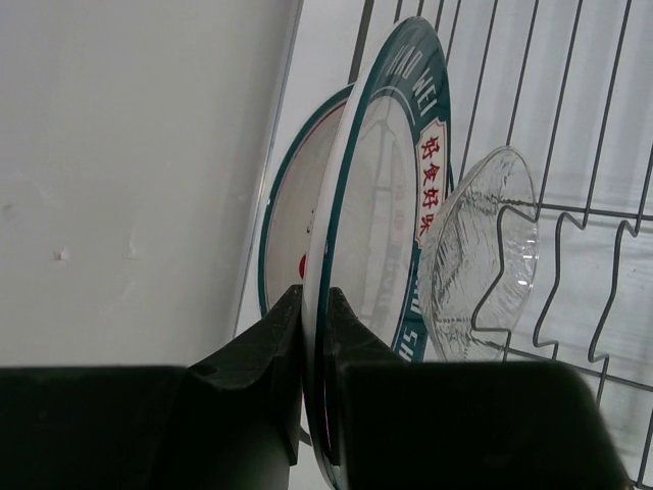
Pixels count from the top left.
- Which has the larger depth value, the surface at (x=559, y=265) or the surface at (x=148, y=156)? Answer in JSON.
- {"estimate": "surface at (x=148, y=156)"}
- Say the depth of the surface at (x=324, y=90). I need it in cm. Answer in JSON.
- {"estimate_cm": 41}
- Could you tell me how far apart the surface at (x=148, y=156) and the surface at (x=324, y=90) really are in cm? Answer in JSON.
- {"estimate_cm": 19}
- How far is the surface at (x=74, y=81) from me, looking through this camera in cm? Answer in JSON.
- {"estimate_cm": 30}
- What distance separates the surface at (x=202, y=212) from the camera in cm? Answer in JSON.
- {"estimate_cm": 43}
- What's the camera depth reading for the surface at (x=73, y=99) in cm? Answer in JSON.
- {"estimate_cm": 30}
